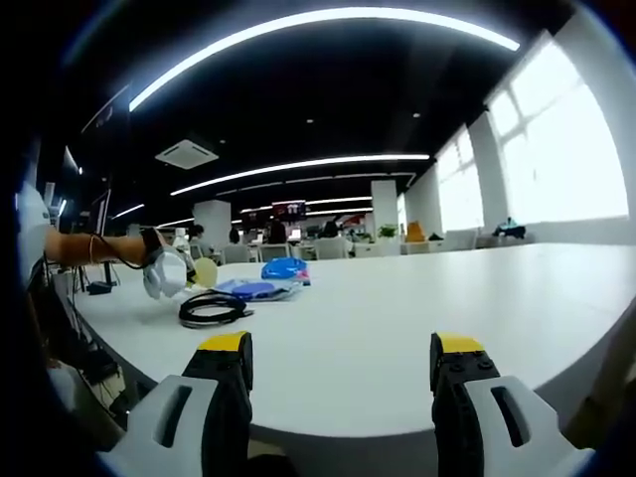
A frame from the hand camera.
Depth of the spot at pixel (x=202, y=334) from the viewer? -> About 22.4 centimeters.
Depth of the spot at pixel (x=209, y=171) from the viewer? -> About 395.2 centimeters.
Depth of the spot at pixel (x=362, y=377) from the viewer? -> About 14.9 centimeters.
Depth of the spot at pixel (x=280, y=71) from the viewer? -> About 196.7 centimeters.
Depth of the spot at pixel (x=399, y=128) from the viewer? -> About 357.1 centimeters.
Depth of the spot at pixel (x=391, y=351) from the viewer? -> About 18.7 centimeters.
